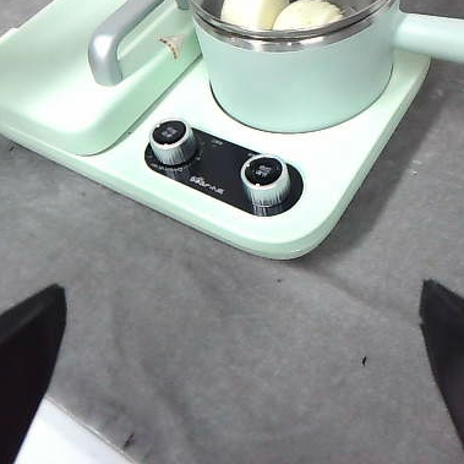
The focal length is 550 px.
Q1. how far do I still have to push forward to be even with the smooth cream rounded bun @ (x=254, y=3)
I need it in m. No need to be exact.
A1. 0.34 m

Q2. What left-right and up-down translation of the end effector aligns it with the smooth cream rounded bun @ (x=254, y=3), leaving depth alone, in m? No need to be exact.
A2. right by 0.01 m, up by 0.04 m

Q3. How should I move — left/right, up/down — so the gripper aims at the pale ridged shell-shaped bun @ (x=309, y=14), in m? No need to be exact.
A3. right by 0.05 m, up by 0.03 m

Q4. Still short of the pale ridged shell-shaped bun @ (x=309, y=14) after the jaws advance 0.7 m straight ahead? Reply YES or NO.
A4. NO

